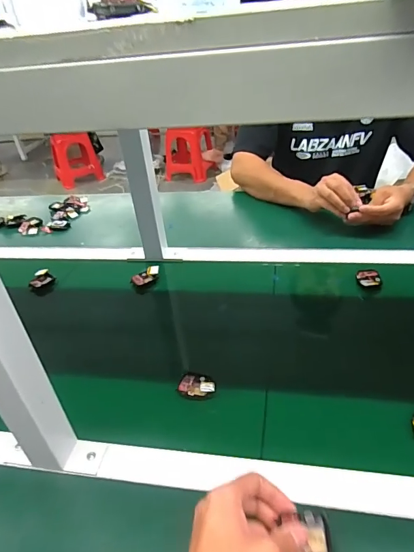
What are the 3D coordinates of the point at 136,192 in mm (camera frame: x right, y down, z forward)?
(-127, -150, 722)

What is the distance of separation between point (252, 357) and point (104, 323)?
442 millimetres

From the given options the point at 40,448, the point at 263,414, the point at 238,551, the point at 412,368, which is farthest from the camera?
the point at 412,368

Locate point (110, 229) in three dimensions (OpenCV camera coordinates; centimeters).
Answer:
(-23.7, -11.5, 98.5)

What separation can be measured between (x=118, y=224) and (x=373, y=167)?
2.243 feet

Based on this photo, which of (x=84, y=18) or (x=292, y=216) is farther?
(x=292, y=216)

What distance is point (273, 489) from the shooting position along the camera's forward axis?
363 mm

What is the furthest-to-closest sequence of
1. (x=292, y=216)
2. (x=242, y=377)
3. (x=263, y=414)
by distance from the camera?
(x=242, y=377) → (x=292, y=216) → (x=263, y=414)

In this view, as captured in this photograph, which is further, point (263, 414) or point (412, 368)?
point (412, 368)

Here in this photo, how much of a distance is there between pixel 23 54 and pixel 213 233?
2.317 ft

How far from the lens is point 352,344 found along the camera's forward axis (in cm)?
141.0

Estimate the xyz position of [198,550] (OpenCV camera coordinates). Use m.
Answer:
(-0.006, 0.205, 0.299)

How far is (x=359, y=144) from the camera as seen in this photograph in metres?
1.017

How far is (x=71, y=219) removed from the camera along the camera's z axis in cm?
98.7

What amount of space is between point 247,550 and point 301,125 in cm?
96.2

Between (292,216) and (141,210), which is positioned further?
(292,216)

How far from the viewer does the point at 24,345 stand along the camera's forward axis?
382mm

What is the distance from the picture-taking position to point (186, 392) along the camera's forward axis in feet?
1.705

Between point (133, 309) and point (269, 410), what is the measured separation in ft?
1.490

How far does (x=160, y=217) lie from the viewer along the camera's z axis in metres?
0.763

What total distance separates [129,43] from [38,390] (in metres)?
0.330

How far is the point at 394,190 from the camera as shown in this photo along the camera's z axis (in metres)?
0.791

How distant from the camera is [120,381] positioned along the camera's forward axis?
1.727 ft
